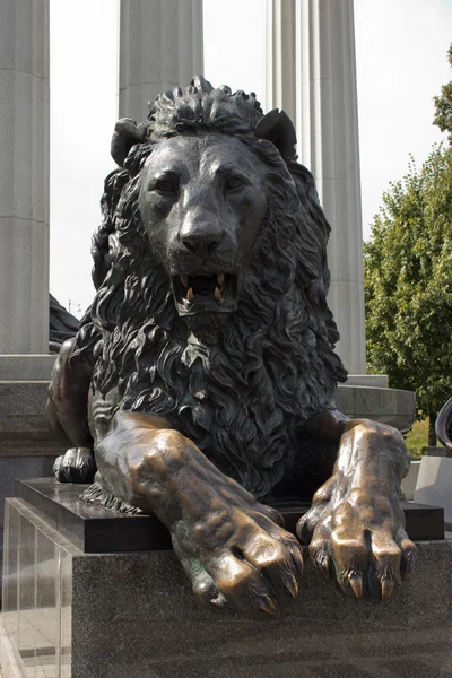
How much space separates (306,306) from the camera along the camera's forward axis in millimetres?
3668

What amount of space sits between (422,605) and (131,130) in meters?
2.16

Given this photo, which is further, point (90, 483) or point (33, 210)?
point (33, 210)

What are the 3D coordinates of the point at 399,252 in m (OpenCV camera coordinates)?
(6.23, -3.11, 31.22)

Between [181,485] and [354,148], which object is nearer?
[181,485]

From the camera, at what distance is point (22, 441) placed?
7.68 metres

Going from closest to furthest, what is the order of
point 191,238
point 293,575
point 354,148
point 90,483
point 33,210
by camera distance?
point 293,575, point 191,238, point 90,483, point 33,210, point 354,148

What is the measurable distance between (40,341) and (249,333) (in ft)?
22.0

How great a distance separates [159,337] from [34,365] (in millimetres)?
5497

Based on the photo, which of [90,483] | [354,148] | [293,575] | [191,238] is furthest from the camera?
[354,148]

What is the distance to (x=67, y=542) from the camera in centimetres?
299

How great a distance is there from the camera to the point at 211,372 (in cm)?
332

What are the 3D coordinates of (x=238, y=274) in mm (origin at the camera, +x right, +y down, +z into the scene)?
(48, -242, 3240)

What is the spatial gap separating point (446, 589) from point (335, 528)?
0.68 m

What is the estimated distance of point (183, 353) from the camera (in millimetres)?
3396

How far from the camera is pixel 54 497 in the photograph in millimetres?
3670

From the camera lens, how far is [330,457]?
3346 mm

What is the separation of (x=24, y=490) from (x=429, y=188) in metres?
28.6

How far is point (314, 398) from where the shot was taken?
3.60 metres

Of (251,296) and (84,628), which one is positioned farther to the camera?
(251,296)

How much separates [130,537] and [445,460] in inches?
204

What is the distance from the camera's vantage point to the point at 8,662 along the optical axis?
166 inches

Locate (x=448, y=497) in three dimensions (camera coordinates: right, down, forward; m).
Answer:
(1.80, 1.29, 7.04)
